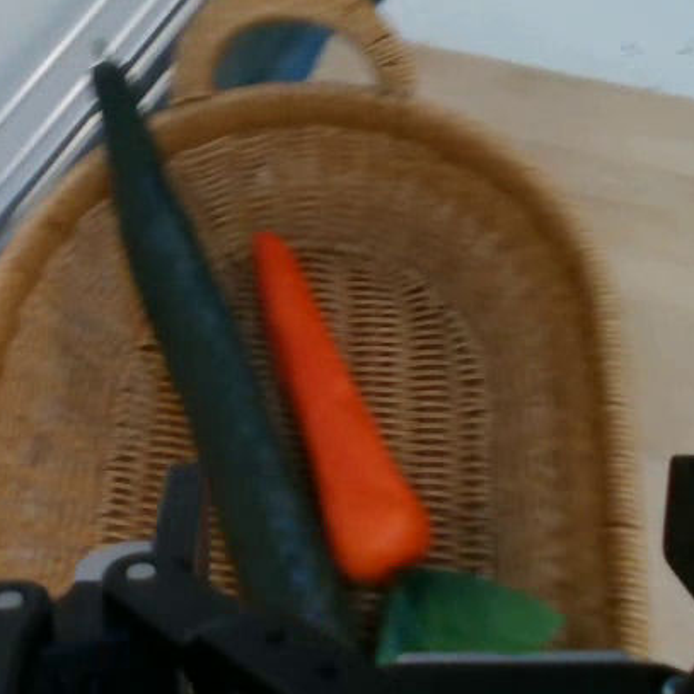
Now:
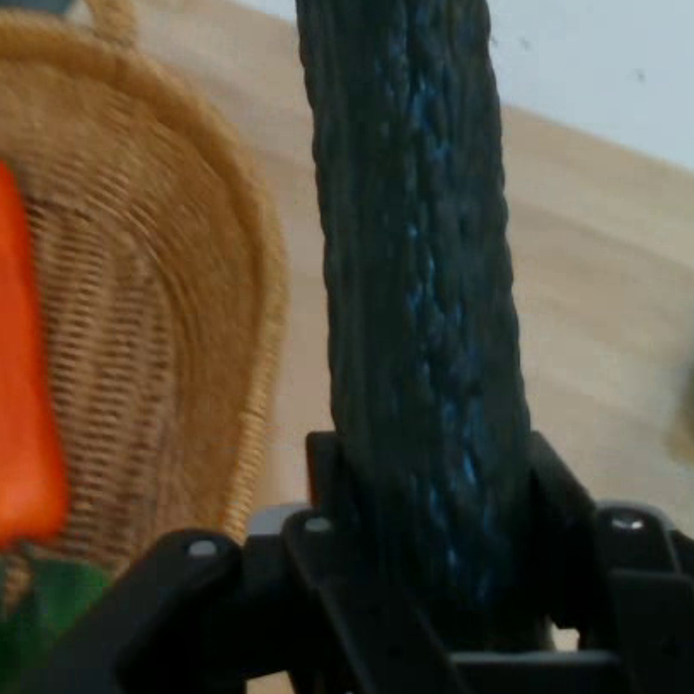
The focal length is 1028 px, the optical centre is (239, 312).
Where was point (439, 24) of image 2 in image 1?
out of view
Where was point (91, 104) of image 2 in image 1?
[370, 155]
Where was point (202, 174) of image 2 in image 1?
[492, 201]
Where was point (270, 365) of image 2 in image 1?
[618, 359]
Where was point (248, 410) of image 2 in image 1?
[609, 401]
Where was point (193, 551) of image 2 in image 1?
on the gripper
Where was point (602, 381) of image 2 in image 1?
out of view
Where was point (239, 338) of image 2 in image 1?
[564, 342]
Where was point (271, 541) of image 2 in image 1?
on the gripper
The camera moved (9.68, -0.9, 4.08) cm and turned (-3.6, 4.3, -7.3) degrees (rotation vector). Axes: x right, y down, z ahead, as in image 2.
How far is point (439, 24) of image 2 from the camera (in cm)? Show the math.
In image 1: out of view, so can't triangulate
Estimated depth ≈ 15.3 cm
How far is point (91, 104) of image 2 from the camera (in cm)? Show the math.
In image 1: (370, 155)
Lens distortion: small
Corrected for the turn = (370, 155) rotated by (3.6, -4.3, 7.3) degrees = (316, 103)
Shift in x = 316 - 91 = 225 px
Pixels from centre = 316 - 239 = 77 px
Depth = (focal length · move right - pixels from centre · move ahead) / shift = (1028 · 9.68 - 77 · 4.08) / 225 = (9951.04 - 314.16) / 225 = 9636.88 / 225 = 42.8 cm
